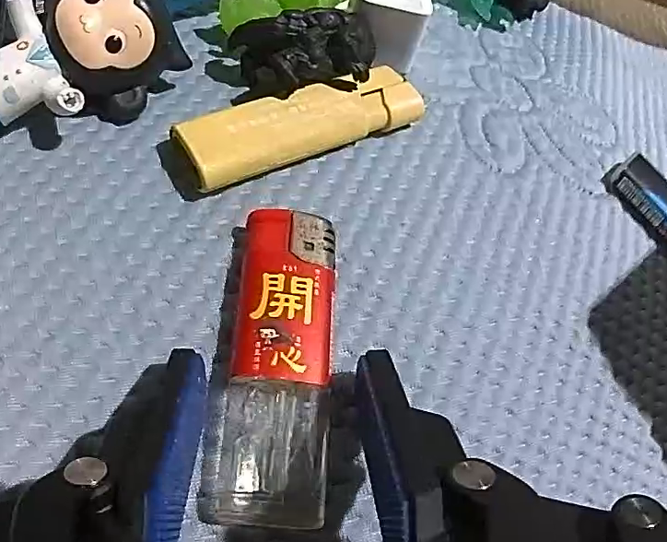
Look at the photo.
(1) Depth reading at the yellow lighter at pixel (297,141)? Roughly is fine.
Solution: The estimated depth of the yellow lighter at pixel (297,141) from the camera is 158 mm.
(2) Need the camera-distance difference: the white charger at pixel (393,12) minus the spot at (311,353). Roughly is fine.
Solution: The camera's distance to the white charger at pixel (393,12) is greater than its distance to the spot at (311,353) by 51 mm.
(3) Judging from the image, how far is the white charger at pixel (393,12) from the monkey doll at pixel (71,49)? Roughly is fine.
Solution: The distance of the white charger at pixel (393,12) from the monkey doll at pixel (71,49) is about 104 mm.
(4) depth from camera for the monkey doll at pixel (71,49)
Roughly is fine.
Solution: The distance from the camera to the monkey doll at pixel (71,49) comes out to 135 mm.
